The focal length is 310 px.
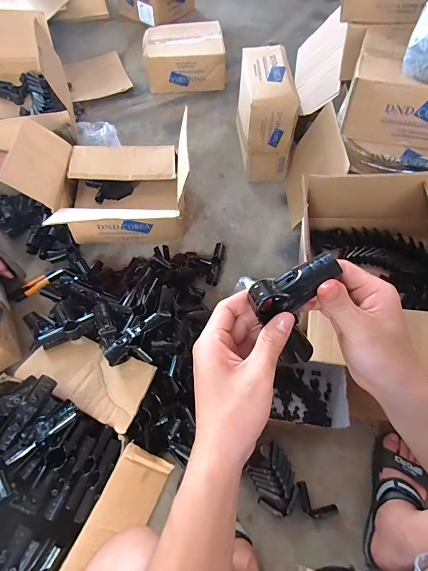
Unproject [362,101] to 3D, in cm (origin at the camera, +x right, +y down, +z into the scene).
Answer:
(34.7, -43.0, 72.6)

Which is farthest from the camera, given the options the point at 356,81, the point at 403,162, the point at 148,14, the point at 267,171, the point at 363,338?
the point at 148,14

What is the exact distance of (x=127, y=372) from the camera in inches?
25.75

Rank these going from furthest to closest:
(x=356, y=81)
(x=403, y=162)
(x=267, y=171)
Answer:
(x=267, y=171), (x=403, y=162), (x=356, y=81)

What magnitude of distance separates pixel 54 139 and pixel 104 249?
1.114 feet

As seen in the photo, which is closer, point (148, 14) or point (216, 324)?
point (216, 324)

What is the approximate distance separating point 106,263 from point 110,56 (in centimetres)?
115.0

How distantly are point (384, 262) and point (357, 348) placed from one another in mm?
599

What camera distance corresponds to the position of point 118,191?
3.230 ft

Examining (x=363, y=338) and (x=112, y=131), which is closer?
(x=363, y=338)

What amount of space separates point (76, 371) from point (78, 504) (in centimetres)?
23.4

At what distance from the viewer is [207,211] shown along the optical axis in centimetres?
104.7

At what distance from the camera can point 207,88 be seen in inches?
54.46

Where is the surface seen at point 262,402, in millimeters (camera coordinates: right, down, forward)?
(37, 89, 237)

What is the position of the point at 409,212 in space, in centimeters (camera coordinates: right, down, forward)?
(48.4, -18.0, 76.3)

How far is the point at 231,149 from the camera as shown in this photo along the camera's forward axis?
121.7 centimetres

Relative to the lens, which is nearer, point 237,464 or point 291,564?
point 237,464

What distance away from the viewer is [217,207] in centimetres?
106.0

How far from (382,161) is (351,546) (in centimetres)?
89.1

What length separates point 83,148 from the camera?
96.8 cm

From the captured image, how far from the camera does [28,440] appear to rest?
54.2cm

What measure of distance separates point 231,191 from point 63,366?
2.494ft

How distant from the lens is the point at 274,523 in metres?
0.631
